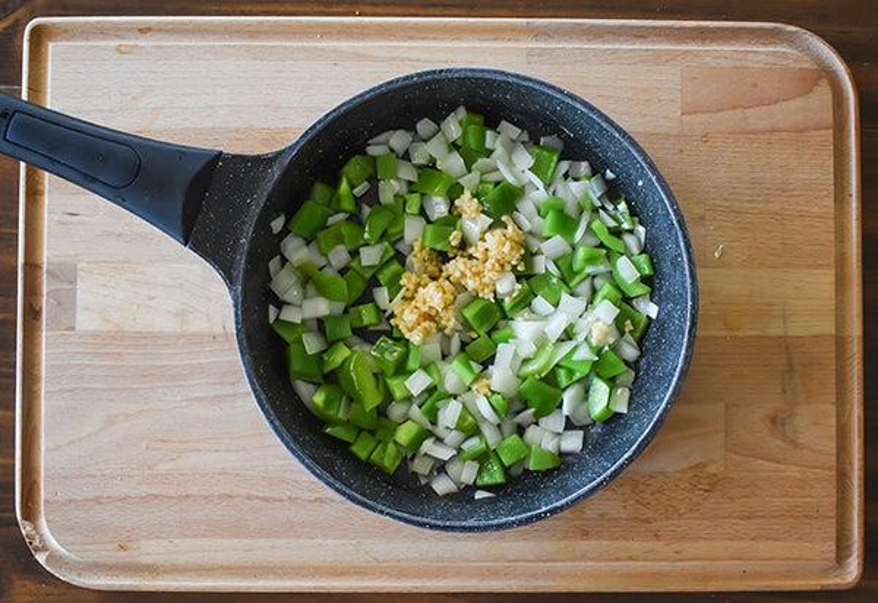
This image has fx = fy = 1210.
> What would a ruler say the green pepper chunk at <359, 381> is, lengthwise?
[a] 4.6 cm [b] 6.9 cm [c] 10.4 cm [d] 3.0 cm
d
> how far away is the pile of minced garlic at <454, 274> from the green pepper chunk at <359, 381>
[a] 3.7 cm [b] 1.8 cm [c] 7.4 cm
c
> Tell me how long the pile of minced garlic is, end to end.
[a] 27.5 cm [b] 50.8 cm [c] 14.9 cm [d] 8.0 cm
d
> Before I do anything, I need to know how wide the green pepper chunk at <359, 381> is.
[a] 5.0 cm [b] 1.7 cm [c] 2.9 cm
b
